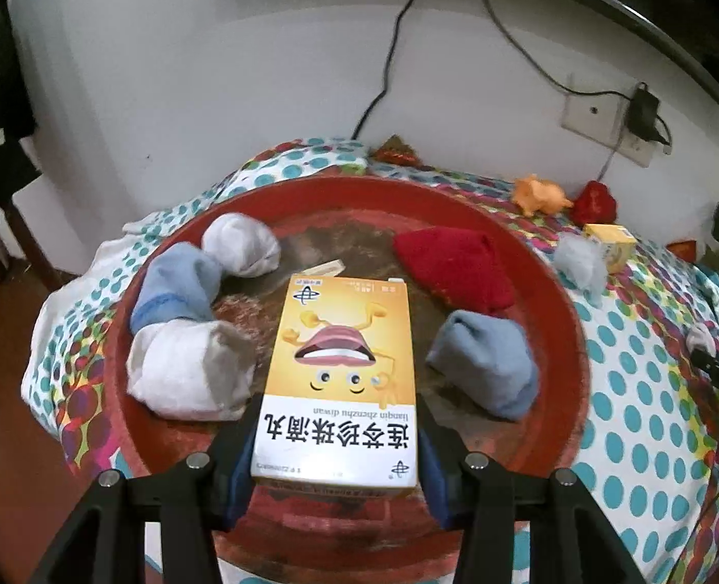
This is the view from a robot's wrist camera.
the spot at (118, 190) distance from viewpoint (m): 0.589
measured depth of the spot at (166, 447) (m): 0.139
the round red tray at (575, 331) distance to camera (m): 0.175
depth at the yellow medicine box at (340, 367) (m): 0.103
the spot at (383, 203)-the spot at (151, 207) closer to camera: spot at (383, 203)
camera proximity the spot at (424, 536) vs the spot at (460, 395): spot at (424, 536)
distance the yellow medicine box at (340, 367) to the round red tray at (575, 331) (m): 0.170
camera range to the spot at (211, 153) (m): 0.490
